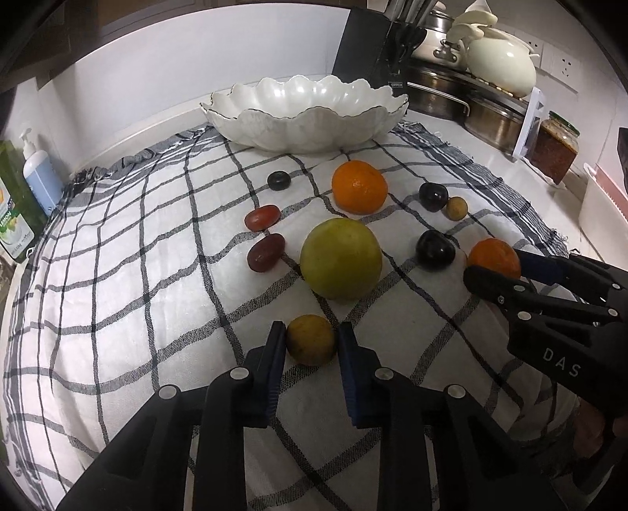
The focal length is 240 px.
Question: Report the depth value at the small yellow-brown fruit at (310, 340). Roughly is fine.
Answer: 11cm

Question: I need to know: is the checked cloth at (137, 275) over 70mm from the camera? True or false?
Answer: True

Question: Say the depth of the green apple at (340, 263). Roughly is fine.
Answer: 12cm

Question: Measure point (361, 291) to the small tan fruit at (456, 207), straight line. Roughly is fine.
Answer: 13cm

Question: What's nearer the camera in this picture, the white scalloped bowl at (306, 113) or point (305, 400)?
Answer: Point (305, 400)

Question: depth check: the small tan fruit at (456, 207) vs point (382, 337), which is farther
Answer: The small tan fruit at (456, 207)

